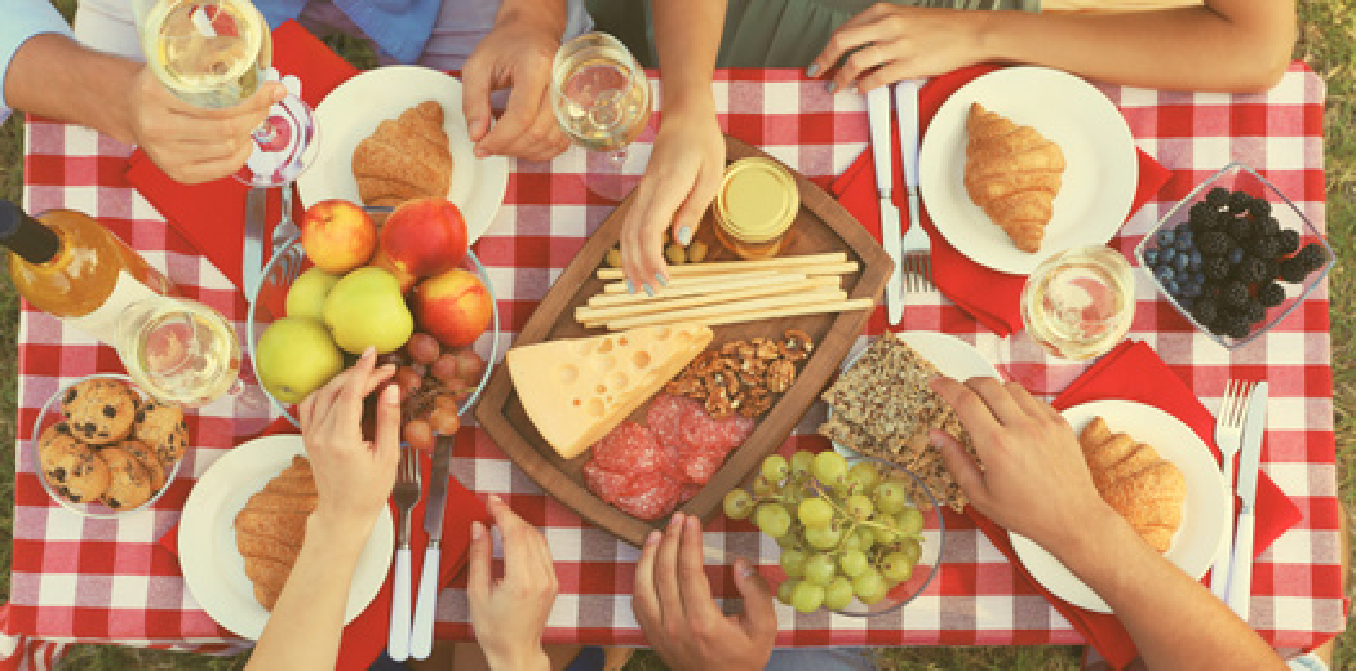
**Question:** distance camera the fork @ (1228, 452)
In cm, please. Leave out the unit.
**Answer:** 106.2

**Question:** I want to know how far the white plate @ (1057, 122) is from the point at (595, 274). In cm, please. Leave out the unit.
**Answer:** 45.6

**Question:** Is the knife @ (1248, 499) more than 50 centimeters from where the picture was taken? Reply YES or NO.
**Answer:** YES.

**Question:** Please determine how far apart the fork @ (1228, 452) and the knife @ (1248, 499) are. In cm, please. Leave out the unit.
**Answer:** 4.4

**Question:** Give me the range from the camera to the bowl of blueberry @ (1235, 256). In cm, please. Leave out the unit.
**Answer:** 102.8

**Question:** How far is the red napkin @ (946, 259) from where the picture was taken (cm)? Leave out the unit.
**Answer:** 109.3

